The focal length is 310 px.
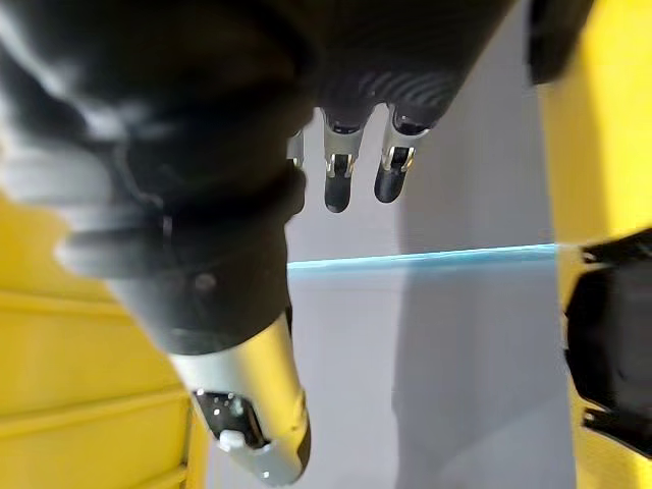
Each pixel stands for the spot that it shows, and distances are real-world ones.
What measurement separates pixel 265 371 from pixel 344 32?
8.2 centimetres

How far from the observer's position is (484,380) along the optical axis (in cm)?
69.6

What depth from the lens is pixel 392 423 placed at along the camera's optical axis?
761 mm

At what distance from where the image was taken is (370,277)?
862mm

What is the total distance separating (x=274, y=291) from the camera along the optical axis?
0.253 feet

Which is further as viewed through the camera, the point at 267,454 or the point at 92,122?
the point at 267,454

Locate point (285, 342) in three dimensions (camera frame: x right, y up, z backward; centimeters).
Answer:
(-1.0, -2.5, -8.9)

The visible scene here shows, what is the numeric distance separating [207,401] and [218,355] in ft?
0.068

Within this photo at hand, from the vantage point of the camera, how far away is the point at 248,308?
2.89 inches

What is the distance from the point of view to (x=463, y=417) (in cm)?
69.8

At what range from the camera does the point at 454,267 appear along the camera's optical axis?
77.3 cm

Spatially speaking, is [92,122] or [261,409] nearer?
[92,122]

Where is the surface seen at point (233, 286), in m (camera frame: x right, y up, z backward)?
(-0.019, -0.007, -0.069)

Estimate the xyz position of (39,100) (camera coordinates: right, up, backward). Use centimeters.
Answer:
(-4.0, 2.2, -4.3)

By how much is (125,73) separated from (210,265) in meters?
0.035

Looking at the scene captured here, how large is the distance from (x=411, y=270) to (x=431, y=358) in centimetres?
22.3

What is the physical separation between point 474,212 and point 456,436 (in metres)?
0.532

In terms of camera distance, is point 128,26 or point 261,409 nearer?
point 128,26

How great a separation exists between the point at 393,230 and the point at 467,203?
19.6 centimetres

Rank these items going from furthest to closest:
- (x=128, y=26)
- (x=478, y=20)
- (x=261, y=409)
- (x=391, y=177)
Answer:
(x=391, y=177), (x=261, y=409), (x=478, y=20), (x=128, y=26)

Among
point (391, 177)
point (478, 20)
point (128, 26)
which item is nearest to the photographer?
point (128, 26)

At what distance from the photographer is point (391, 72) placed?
2.84 inches

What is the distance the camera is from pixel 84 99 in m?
0.043
